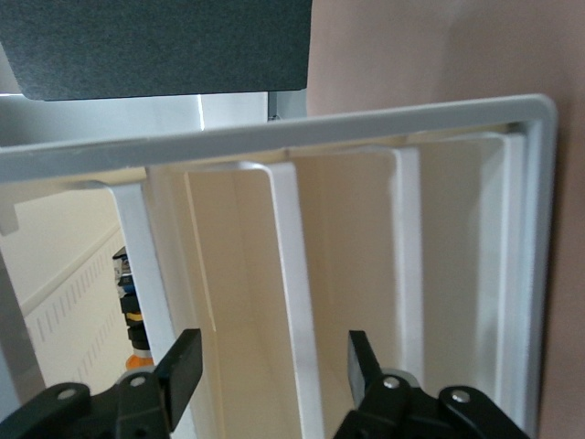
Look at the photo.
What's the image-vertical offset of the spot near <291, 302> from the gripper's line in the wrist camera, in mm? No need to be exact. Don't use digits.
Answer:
twenty-four millimetres up
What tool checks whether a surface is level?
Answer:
a spirit level
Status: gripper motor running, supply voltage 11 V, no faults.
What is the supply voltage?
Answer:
11 V
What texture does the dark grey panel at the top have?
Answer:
fine speckles
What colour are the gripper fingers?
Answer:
black
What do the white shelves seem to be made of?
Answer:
plastic
